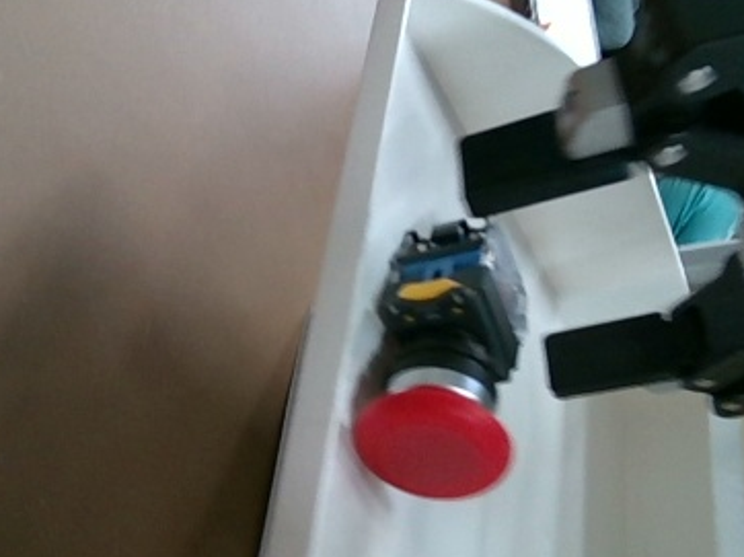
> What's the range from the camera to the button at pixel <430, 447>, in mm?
About 201 mm.
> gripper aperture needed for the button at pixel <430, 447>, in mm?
About 40 mm.
